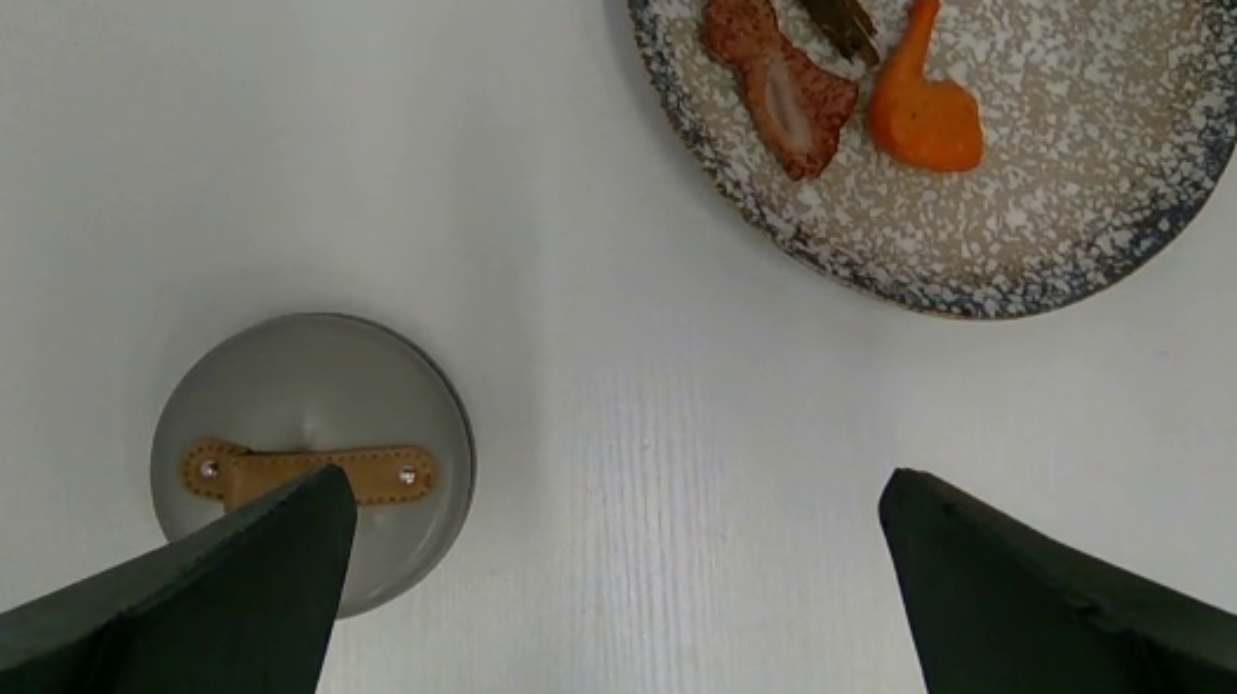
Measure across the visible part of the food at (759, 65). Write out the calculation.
Physical size ~ 7.2 cm
Edge pixels: (706, 10), (839, 147)
Apparent size = sqrt((839 - 706)**2 + (147 - 10)**2) = 191 px
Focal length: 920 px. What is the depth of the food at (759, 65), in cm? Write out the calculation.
Distance from the camera = focal length * physical size / apparent size = 920 * 7.2 / 191 = 34.7 cm
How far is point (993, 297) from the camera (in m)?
0.363
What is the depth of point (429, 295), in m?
0.338
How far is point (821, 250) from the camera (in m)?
0.350
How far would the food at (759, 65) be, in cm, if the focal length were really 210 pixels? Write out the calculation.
Distance from the camera = focal length * physical size / apparent size = 210 * 7.2 / 191 = 7.9 cm
